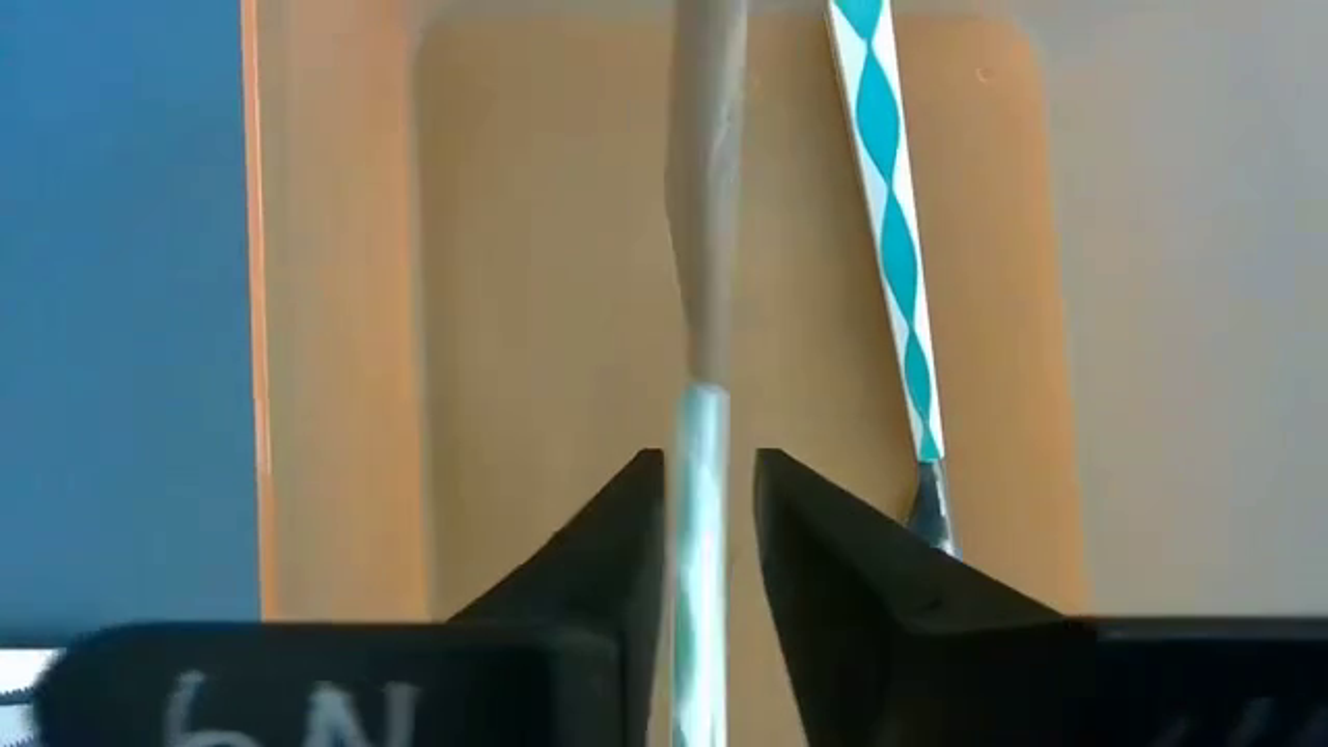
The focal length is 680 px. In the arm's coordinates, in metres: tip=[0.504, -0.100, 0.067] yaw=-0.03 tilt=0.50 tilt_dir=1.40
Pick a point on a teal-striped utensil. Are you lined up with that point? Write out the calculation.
Teal-striped utensil: at (704, 418)
Where the gripper would land: (683, 474)
Gap right in the image ≈ 0.006 m
Gap up in the image ≈ 0.014 m
Image right, in the arm's axes = (cos(yaw), sin(yaw)) = (cos(-0.03), sin(-0.03)) = (1.000, -0.030)
Image up, in the arm's axes = (-sin(yaw), cos(yaw)) = (0.030, 1.000)
Move = gap right × image right + gap up × image up = 0.006 × (1.000, -0.030) + 0.014 × (0.030, 1.000) = (0.006, 0.014) m
Target = tip + move = (0.504, -0.100) + (0.006, 0.014) = (0.510, -0.086) m
Distance to move = √(0.006² + 0.014²) = 0.015 m
Lined up (within 0.02 m)? 0.015 < 0.02, so yes
